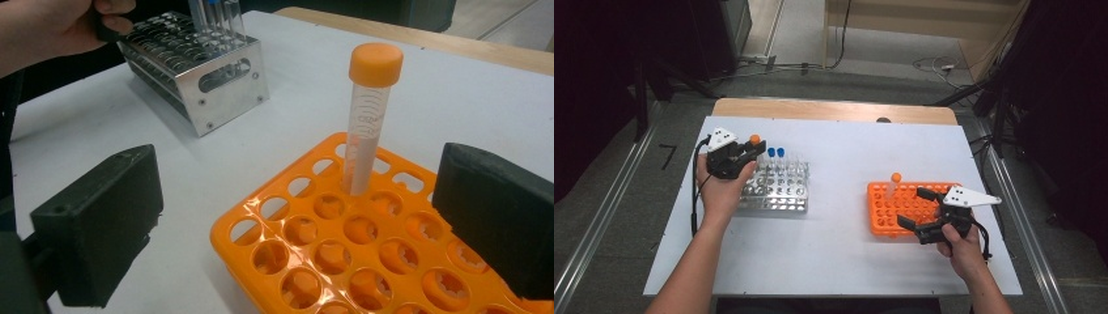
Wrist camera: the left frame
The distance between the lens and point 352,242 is 146 mm.
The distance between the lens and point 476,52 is 395 mm.
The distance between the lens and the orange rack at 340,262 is 143 mm.
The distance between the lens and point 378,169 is 193 mm.
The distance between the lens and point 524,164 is 222 mm.
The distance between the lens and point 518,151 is 233 mm.
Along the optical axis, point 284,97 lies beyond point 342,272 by 212 mm.
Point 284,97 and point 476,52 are 284 mm apart.
